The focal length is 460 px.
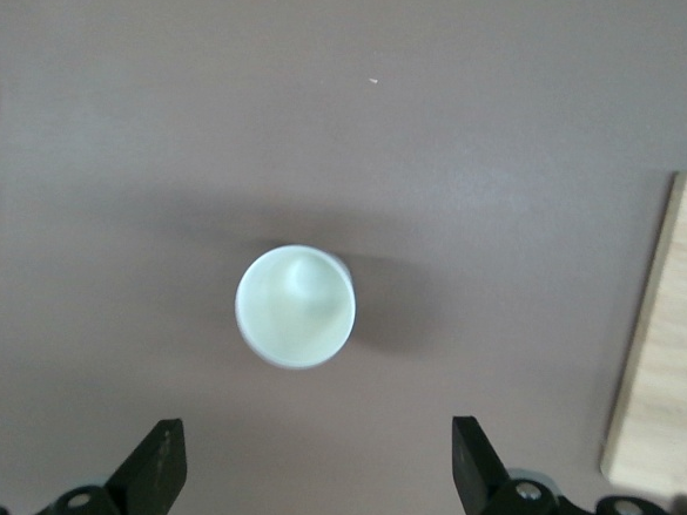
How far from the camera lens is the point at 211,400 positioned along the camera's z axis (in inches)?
15.17

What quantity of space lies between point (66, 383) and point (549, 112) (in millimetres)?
457

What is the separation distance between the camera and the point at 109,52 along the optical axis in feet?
1.193

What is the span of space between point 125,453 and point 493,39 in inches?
17.97

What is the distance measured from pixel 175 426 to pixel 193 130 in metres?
0.275

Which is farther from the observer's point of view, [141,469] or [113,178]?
[113,178]

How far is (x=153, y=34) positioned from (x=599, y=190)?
0.363 metres

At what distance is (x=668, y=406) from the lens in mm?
328

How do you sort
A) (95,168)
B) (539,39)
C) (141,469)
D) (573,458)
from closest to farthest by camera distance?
(141,469), (539,39), (573,458), (95,168)

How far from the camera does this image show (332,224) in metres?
0.358

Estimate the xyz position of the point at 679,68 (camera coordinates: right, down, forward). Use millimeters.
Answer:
(237, -134, 316)

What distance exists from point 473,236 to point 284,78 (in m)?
0.189

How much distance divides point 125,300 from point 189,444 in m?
0.135

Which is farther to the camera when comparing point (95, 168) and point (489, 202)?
point (95, 168)

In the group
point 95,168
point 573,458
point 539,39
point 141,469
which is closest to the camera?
point 141,469

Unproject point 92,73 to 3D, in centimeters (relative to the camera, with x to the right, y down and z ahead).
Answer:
(-20.4, -15.0, 36.7)

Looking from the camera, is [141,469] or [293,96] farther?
[293,96]

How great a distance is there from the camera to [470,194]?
1.124 feet

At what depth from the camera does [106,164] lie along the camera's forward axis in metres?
0.375

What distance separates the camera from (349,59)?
0.343 metres

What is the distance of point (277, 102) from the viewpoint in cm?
35.3

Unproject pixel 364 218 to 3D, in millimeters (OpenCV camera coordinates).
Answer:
(16, -30, 354)

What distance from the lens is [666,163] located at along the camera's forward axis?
0.323 m
